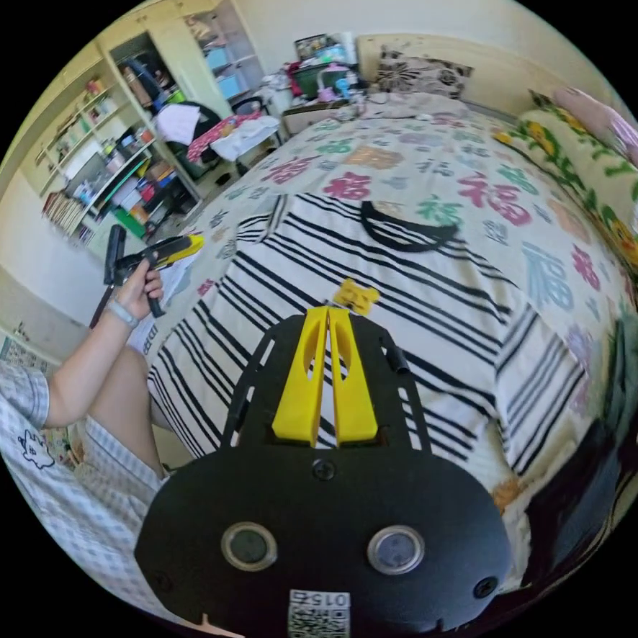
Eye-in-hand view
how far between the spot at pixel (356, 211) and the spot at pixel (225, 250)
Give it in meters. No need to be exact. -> 0.37 m
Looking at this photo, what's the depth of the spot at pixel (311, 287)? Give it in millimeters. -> 388 mm
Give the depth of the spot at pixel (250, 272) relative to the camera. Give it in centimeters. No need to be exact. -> 45 cm
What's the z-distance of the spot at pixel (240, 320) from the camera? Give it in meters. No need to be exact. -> 0.41 m
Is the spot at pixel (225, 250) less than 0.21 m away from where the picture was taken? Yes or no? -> no
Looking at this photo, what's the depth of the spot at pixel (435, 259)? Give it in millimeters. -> 340 mm
